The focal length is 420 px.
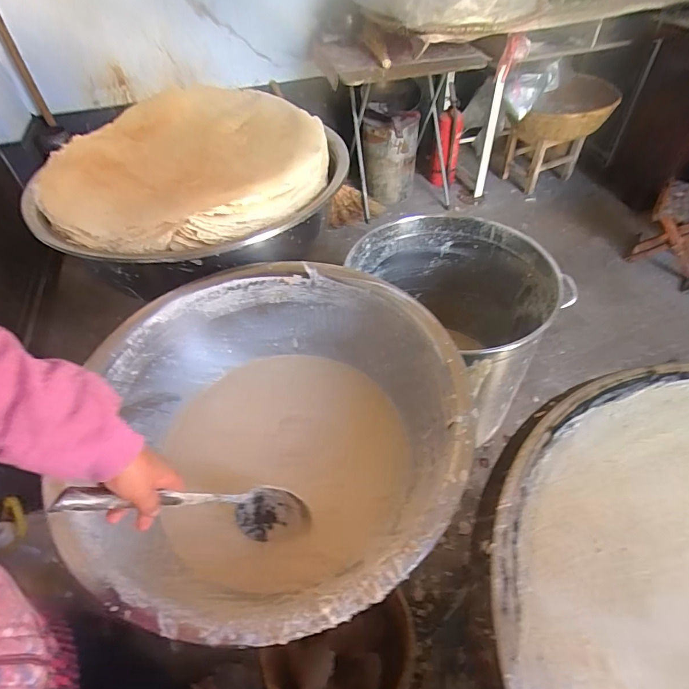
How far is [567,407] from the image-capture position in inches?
20.31

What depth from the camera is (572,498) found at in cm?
44.3

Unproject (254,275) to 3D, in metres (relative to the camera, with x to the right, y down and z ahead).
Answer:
(-0.160, -0.124, 0.754)

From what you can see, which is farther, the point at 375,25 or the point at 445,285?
the point at 375,25

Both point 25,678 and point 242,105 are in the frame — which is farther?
point 242,105

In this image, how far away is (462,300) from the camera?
4.563 feet

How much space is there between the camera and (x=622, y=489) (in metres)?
0.446

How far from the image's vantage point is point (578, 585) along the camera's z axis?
389mm

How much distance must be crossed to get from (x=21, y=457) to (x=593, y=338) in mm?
1733

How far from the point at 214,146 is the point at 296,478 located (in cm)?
70.3

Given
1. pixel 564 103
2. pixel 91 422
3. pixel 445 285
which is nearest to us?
pixel 91 422

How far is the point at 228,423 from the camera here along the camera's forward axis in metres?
0.748

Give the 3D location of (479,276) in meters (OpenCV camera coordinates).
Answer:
(0.417, -0.210, 1.291)

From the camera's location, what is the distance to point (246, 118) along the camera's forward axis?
3.259 ft

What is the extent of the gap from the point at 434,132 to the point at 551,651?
2309 mm

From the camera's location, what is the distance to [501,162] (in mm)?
2393

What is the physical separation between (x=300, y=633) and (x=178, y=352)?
1.640 ft

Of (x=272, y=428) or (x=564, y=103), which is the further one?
(x=564, y=103)

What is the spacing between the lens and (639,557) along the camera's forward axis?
40.0 centimetres

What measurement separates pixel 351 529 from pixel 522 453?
278mm

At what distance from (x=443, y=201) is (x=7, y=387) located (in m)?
2.183

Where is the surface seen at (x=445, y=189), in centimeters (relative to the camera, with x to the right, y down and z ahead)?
(53.8, -82.7, 223.0)

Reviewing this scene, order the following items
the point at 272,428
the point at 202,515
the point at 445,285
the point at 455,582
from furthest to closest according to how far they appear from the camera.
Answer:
1. the point at 445,285
2. the point at 455,582
3. the point at 272,428
4. the point at 202,515
